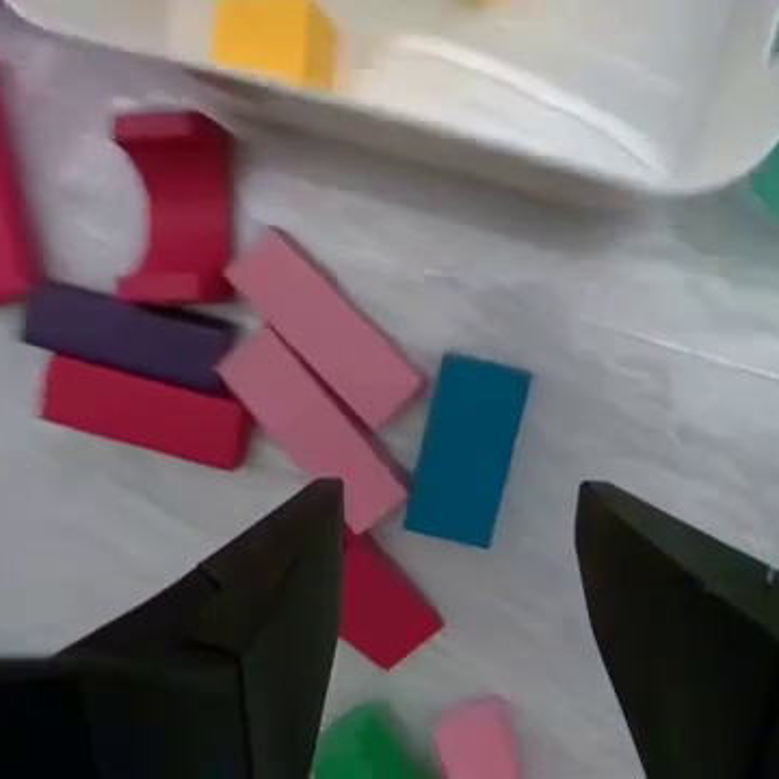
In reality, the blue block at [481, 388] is 2.8cm wide.
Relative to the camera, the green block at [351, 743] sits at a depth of 24.3cm.
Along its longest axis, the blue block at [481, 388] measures 6.0cm.
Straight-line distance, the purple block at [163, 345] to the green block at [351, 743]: 15.2cm.
